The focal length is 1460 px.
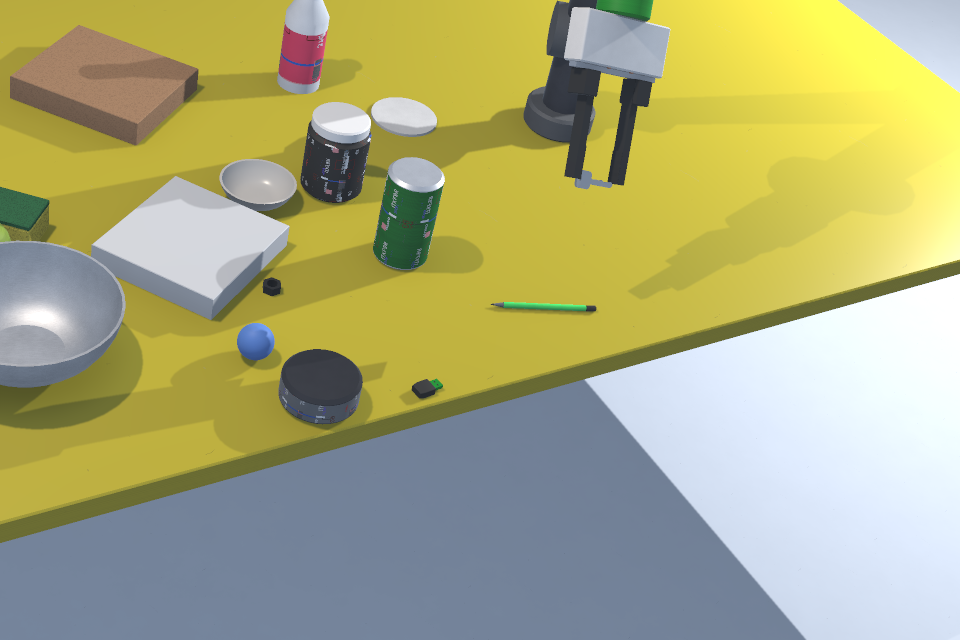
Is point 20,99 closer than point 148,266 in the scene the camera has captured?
No

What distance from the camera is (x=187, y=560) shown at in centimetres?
215.9

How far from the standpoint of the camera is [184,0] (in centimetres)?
210.6

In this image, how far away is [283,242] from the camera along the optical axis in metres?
1.706

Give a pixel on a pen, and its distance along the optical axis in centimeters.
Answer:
(546,306), 172.3 centimeters

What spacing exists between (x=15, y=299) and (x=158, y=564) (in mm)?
720

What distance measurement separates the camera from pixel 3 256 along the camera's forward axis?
1.520 meters

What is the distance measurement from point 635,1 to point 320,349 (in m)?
0.518

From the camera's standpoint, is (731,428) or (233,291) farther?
(731,428)

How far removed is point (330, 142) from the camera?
174.6 centimetres

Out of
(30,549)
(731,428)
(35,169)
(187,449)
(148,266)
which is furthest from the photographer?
(731,428)

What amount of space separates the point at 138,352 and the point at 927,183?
1203 millimetres

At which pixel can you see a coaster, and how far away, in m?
(403, 117), 1.978 m

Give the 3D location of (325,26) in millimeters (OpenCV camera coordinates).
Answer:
(-204, -388, 1930)

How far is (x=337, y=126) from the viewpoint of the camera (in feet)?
5.727

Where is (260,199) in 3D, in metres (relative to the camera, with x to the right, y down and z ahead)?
(-0.267, -0.146, 1.773)

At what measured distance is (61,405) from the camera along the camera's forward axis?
57.21 inches

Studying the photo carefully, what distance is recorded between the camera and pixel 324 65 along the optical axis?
204.8cm

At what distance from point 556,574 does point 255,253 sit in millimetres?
875
